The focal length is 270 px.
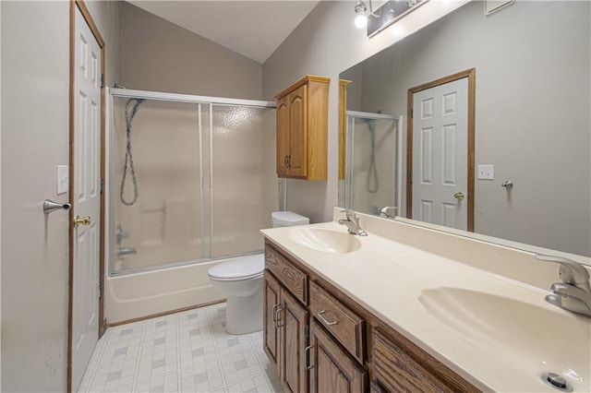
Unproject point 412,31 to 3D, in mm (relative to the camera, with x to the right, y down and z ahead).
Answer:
(557, -786, 1308)

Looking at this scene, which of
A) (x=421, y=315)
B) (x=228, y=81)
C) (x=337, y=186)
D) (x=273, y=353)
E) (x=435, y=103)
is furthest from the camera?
(x=228, y=81)

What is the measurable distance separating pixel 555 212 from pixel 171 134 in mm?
2679

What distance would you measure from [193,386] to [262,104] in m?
2.26

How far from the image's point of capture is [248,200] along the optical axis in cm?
285

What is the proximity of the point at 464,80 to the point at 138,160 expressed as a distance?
96.9 inches

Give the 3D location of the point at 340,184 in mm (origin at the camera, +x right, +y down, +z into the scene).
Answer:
(311, -80, 1903)

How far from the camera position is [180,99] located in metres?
2.39

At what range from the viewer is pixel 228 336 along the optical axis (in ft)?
6.39

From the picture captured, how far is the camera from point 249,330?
1.99 metres

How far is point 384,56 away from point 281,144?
1.09 meters

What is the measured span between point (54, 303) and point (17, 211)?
48cm

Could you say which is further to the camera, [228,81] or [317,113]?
[228,81]

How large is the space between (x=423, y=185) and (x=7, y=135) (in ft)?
4.92

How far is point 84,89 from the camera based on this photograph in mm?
1504

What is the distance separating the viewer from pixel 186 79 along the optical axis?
122 inches

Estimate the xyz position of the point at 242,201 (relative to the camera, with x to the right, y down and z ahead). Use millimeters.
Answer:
(-545, 52, 2814)

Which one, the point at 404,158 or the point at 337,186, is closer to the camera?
the point at 404,158

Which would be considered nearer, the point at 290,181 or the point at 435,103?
the point at 435,103

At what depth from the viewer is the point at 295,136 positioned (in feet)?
6.81

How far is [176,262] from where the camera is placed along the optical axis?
247 centimetres

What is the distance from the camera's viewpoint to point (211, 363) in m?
1.67

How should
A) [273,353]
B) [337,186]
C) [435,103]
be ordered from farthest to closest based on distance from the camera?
1. [337,186]
2. [273,353]
3. [435,103]
